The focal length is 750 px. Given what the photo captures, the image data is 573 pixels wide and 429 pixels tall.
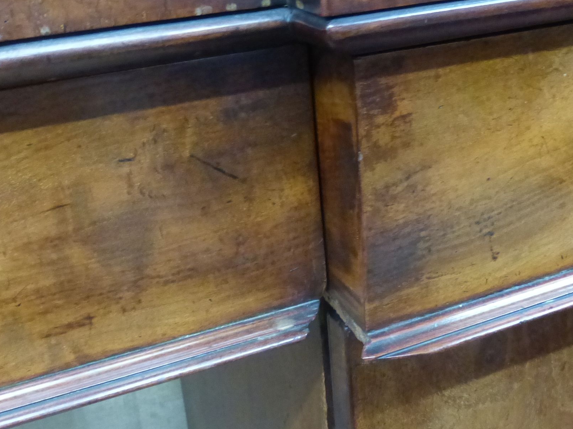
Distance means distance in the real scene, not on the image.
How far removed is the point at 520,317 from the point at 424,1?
163mm

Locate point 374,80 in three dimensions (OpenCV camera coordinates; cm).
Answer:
(3, -5, 28)

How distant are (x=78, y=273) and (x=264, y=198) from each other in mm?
81

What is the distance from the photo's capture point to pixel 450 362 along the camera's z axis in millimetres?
384

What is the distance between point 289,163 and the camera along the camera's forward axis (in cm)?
33

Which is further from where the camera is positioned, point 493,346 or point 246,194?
point 493,346

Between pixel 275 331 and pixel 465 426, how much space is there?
5.1 inches

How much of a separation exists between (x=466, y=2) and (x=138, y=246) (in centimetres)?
16

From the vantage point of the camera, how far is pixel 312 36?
10.5 inches

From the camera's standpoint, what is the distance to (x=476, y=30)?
28cm

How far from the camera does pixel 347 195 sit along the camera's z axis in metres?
0.31

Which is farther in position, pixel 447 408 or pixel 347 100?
pixel 447 408

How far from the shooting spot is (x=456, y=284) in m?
0.33

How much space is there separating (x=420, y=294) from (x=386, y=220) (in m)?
0.04

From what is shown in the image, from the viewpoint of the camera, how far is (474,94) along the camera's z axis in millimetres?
301

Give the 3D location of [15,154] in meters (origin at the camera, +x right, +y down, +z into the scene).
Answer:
(-0.10, -0.02, 0.28)

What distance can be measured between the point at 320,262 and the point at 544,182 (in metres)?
0.11

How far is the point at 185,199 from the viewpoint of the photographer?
311 millimetres

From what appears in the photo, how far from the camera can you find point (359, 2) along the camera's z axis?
0.84 ft

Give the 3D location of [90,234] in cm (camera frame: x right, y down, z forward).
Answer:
(-8, 1, 30)

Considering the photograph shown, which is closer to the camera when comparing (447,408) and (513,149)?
(513,149)
